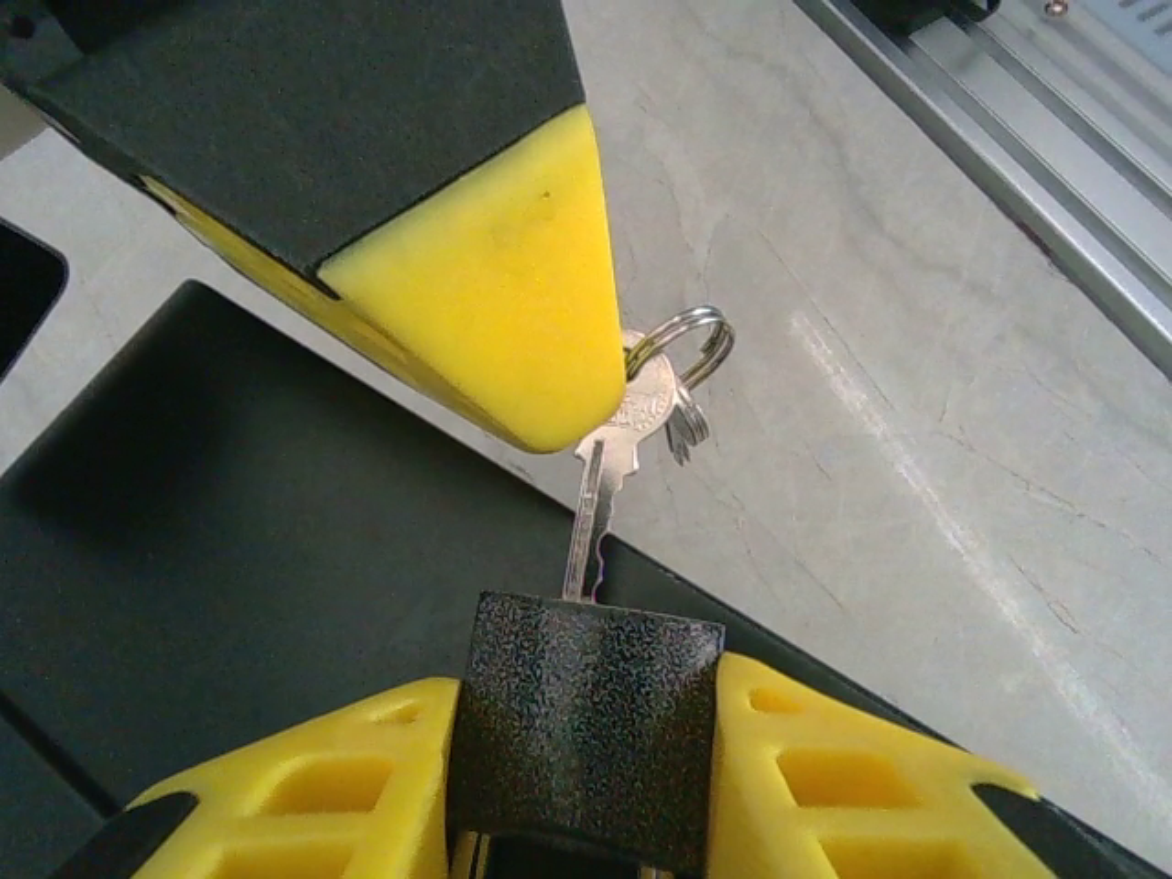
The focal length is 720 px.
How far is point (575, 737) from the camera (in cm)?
8.3
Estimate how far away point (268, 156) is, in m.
0.073
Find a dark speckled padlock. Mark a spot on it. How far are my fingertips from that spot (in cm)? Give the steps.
Where the fingertips would meet: at (581, 714), depth ≈ 9.3 cm
Dark speckled padlock: at (586, 733), depth ≈ 8.3 cm
Forward = object depth − fingertip depth = 8.3 − 9.3 = -1.0 cm
Right of the fingertips ≈ 0.1 cm
Down from the fingertips ≈ -0.1 cm
Total distance = √(forward² + right² + down²) = √((-1.0)² + 0.1² + (-0.1)²) = 1.0 cm
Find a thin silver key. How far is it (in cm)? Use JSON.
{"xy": [590, 522], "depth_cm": 10.4}
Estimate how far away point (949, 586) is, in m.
0.260
